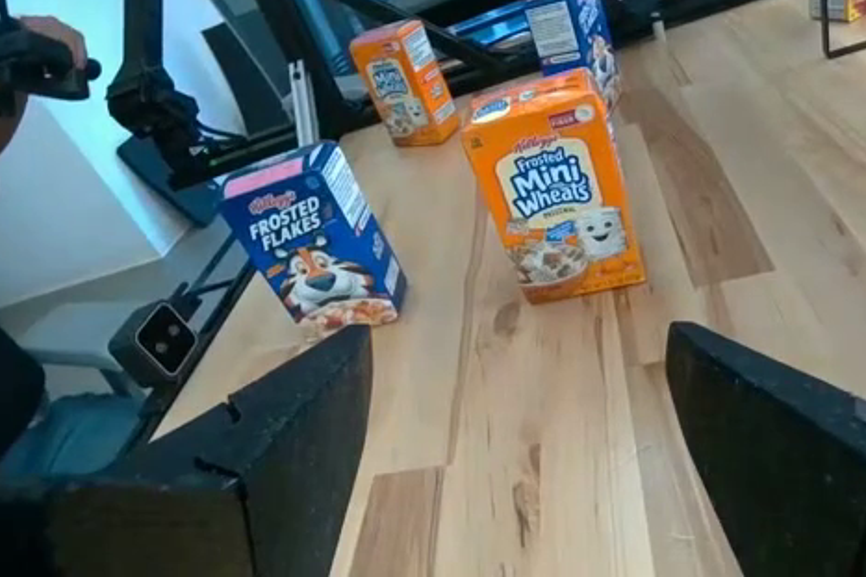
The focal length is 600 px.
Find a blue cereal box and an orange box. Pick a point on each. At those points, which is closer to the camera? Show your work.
Blue cereal box: at (295, 212), depth ~ 36.7 cm
Orange box: at (390, 49), depth ~ 60.1 cm
Comparison: 36.7 < 60.1
Answer: blue cereal box
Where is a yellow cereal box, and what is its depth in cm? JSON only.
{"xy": [538, 140], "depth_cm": 31.0}
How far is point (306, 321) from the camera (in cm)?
41.7
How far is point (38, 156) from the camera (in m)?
2.812
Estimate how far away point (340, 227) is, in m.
0.372
